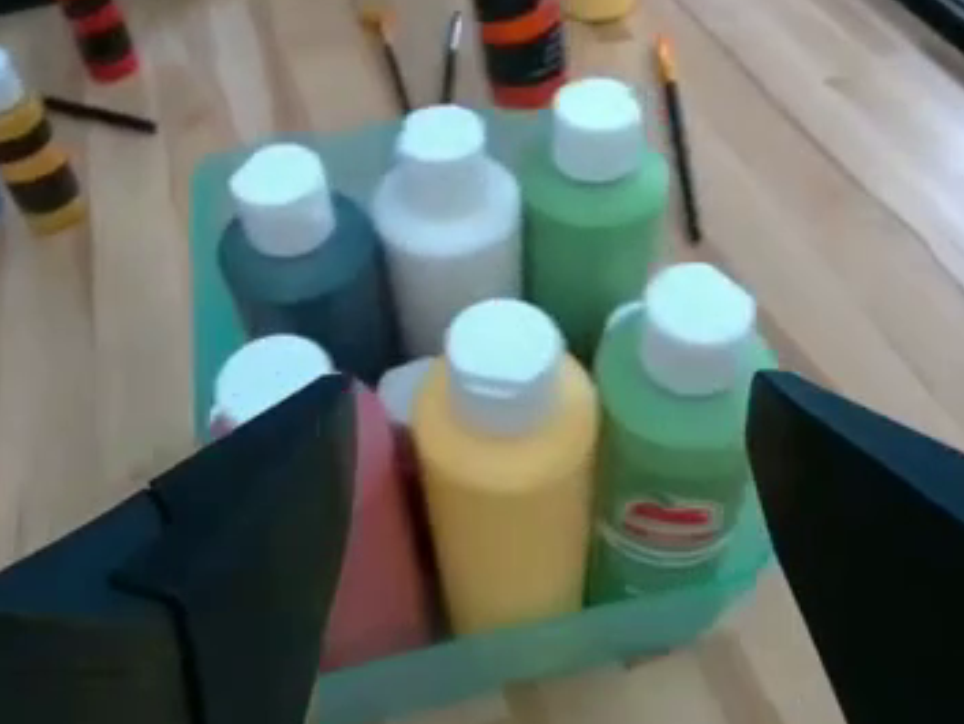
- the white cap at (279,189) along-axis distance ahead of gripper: 15 centimetres
